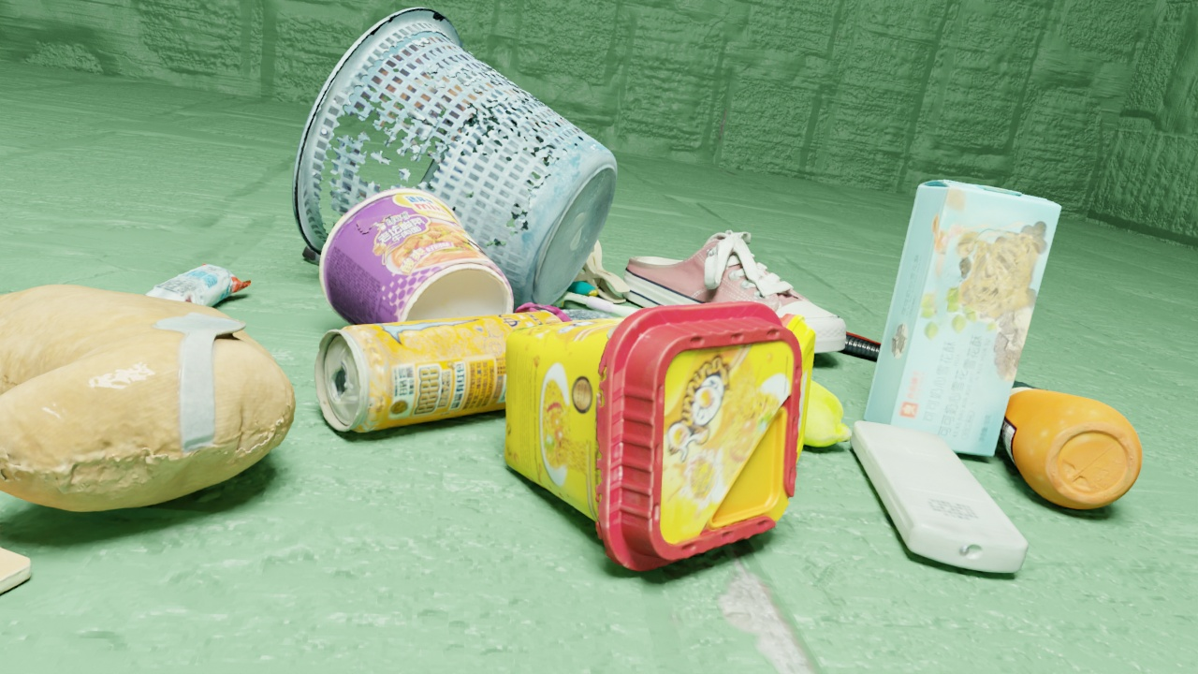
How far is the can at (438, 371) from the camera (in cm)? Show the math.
Endpoints: (321, 342), (561, 322)
Actual size: about 14.0 cm
Apparent size = sqrt((561 - 321)^2 + (342 - 322)^2) = 241 px
Focal length: about 860 px
Depth = focal length * actual size / apparent size = 860 * 14.0 / 241 = 50.0 cm
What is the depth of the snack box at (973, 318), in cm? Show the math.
Endpoints: (1017, 191), (952, 450)
Actual size: about 17.7 cm
Apparent size = sqrt((1017 - 952)^2 + (450 - 191)^2) = 267 px
Depth = focal length * actual size / apparent size = 860 * 17.7 / 267 = 57.0 cm
